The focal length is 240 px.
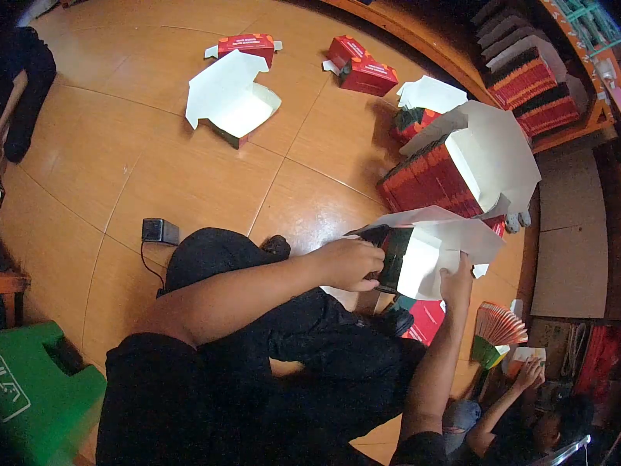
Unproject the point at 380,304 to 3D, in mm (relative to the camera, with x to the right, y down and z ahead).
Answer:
(212, 216, 676)

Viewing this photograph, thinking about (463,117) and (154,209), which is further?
(154,209)

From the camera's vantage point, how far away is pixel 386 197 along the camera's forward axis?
66.3 cm

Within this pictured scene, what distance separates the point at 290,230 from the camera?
0.62 m

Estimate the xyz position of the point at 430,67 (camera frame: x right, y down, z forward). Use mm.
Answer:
(577, -809, 846)

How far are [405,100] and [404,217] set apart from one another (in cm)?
47.3

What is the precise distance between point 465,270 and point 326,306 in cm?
31.5

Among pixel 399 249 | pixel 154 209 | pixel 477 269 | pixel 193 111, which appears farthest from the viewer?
pixel 477 269

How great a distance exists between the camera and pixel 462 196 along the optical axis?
42.5 cm

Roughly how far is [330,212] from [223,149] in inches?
13.47

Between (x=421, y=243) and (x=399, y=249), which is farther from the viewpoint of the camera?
(x=421, y=243)

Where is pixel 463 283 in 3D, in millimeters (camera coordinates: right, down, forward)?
(305, 100, 398)

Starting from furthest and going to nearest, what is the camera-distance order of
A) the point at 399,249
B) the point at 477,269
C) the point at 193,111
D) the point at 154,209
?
the point at 477,269 → the point at 154,209 → the point at 193,111 → the point at 399,249

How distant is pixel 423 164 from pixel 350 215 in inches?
9.82

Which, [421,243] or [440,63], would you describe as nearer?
[421,243]

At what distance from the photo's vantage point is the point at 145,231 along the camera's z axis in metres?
0.41

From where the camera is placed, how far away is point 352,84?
704 mm

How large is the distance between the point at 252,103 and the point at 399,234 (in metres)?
0.52

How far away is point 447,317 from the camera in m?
0.39

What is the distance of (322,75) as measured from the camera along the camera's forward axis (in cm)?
70.3

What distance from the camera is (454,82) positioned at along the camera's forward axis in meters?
0.85

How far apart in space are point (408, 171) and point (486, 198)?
208mm

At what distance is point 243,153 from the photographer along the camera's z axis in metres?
0.61
